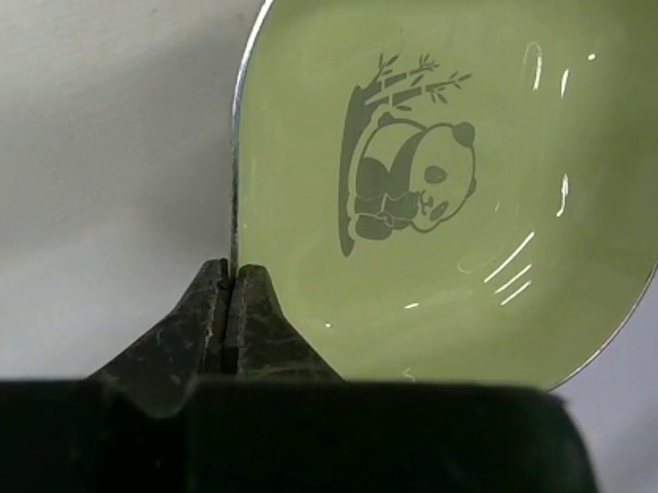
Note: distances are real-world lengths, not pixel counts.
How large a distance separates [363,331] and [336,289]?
0.67 inches

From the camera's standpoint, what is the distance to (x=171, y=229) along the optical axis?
0.798 feet

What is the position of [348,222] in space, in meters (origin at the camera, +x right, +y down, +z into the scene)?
(0.005, -0.007, 0.184)

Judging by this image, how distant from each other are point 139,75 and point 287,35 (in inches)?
3.45

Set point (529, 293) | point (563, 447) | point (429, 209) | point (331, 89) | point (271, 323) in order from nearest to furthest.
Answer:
point (563, 447)
point (271, 323)
point (331, 89)
point (429, 209)
point (529, 293)

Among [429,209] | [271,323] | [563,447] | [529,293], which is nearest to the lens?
[563,447]

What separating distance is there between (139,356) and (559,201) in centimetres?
16.6

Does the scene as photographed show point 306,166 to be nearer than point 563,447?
No

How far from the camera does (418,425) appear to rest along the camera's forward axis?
0.113 ft

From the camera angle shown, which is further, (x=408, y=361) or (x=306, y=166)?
(x=408, y=361)

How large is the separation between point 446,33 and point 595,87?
0.056m

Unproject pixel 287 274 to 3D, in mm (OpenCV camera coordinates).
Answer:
(-12, 8, 179)

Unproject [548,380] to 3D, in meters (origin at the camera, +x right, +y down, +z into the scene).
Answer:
(0.067, 0.041, 0.202)

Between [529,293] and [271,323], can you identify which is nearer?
[271,323]

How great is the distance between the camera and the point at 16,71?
0.199 m

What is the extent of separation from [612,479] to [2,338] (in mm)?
394

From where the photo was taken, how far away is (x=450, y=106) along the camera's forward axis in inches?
7.26

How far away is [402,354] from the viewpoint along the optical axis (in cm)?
20.0

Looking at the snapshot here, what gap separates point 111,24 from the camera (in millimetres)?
208

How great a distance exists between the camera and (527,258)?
0.714ft

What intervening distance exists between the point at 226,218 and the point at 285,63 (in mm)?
108

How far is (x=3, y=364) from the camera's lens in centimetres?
23.1

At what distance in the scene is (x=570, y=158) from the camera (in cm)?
20.9
